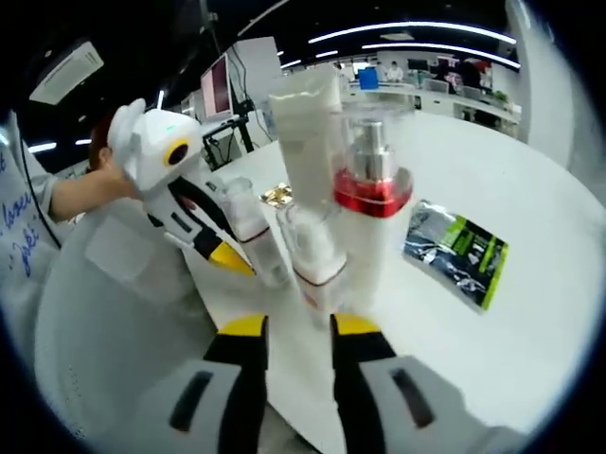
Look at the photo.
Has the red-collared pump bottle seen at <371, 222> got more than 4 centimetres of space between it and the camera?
Yes
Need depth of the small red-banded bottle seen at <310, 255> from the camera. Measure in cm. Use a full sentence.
The camera is separated from the small red-banded bottle seen at <310, 255> by 9.9 centimetres.
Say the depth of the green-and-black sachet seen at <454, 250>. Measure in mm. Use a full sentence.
From the lens, the green-and-black sachet seen at <454, 250> is about 180 millimetres away.
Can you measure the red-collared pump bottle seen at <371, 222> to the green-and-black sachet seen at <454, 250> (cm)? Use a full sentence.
The straight-line distance between the red-collared pump bottle seen at <371, 222> and the green-and-black sachet seen at <454, 250> is 17.4 centimetres.
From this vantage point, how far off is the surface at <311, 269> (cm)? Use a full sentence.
The surface at <311, 269> lies at roughly 10.3 centimetres from the camera.
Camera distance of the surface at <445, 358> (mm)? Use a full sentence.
The depth of the surface at <445, 358> is 105 millimetres.
